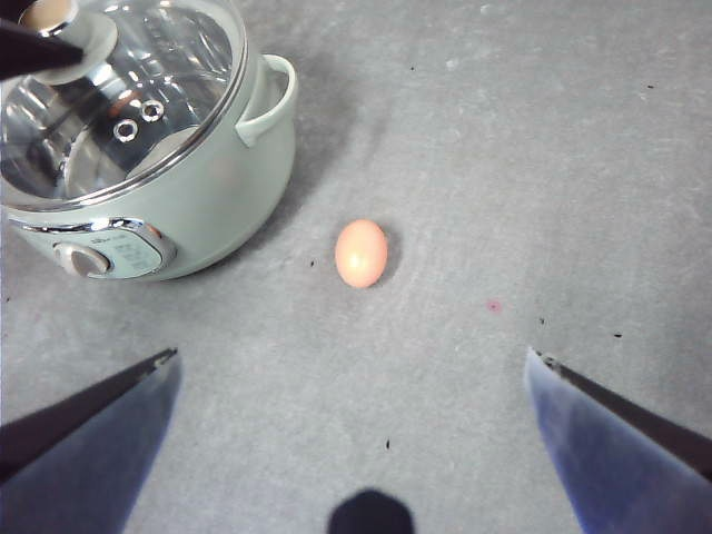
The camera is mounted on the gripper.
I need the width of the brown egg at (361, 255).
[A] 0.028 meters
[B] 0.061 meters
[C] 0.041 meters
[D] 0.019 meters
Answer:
C
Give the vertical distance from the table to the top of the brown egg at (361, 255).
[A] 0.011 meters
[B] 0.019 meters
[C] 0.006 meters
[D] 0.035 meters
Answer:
D
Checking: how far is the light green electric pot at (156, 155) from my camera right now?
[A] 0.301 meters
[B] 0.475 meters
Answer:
B
